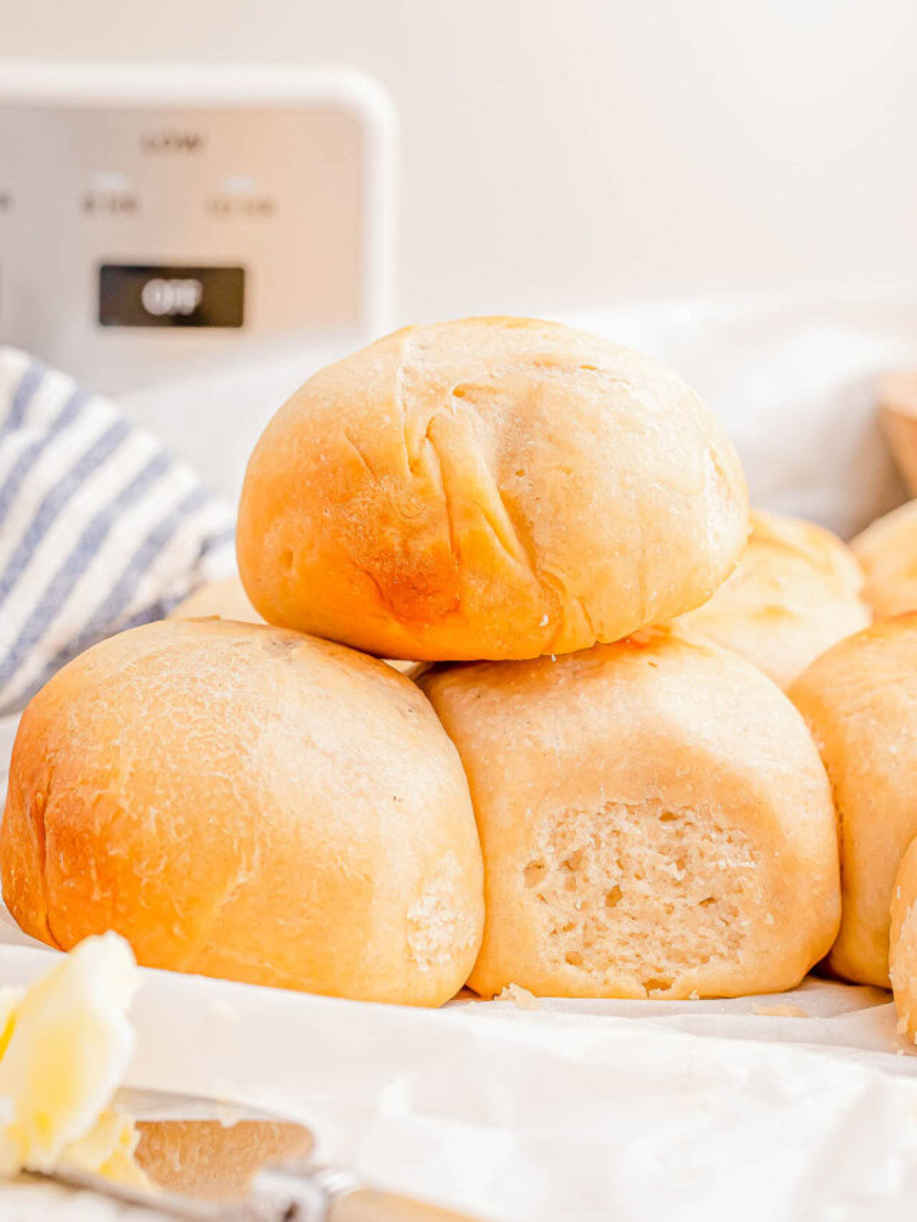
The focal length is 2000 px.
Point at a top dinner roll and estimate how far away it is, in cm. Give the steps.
Position in the image: (490, 494)
Edge pixels: (241, 512), (744, 482)
Apparent size = sqrt((744 - 241)^2 + (512 - 482)^2) = 504 px
Physical size ≈ 7.2 cm
Depth = focal length * physical size / apparent size = 2000 * 7.2 / 504 = 28.6 cm
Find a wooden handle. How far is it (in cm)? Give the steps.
Position in the image: (389, 1209)
Edge pixels: (331, 1205), (477, 1219)
Apparent size = sqrt((477 - 331)^2 + (1219 - 1205)^2) = 147 px
Physical size ≈ 1.7 cm
Depth = focal length * physical size / apparent size = 2000 * 1.7 / 147 = 23.1 cm
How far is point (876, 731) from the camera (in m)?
0.301
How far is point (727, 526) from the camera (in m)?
0.296
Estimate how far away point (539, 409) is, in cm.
28.5
